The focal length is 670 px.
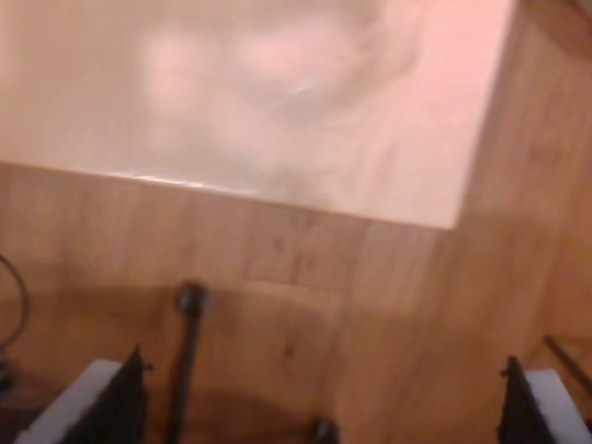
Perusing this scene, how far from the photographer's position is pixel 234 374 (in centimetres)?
34.4

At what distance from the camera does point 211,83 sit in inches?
11.05

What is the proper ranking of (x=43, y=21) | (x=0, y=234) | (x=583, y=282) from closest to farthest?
1. (x=43, y=21)
2. (x=0, y=234)
3. (x=583, y=282)

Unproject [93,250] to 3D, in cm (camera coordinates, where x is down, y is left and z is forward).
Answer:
(1.3, 9.4, 31.4)

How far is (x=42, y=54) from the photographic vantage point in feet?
0.880

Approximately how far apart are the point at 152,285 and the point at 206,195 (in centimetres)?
5.2

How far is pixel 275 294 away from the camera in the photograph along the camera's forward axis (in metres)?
0.332

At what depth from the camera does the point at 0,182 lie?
0.979 feet

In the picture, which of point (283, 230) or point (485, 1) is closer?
point (485, 1)

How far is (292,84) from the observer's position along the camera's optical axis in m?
0.285

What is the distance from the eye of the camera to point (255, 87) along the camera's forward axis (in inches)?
11.16

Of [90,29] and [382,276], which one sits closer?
[90,29]

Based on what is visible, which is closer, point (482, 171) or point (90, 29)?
point (90, 29)

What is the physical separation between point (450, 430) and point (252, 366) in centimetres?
11.9

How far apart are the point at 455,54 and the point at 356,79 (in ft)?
0.147

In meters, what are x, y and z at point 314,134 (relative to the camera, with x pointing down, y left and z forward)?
(-0.039, -0.008, 0.294)

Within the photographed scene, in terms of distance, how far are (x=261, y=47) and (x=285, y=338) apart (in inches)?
5.76

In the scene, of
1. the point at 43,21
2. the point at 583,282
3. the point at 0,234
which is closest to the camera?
the point at 43,21

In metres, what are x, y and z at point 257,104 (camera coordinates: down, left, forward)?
(-0.050, 0.017, 0.286)

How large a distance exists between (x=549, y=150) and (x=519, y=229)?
0.042 metres

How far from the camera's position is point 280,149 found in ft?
0.967

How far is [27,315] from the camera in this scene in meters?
0.322
